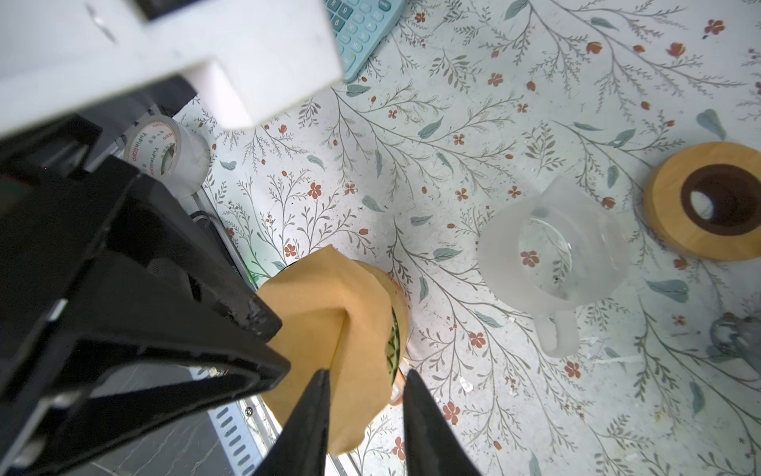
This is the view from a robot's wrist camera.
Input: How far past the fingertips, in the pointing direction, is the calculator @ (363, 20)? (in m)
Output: 0.35 m
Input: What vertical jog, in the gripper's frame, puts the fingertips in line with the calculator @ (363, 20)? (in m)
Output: 0.16 m up
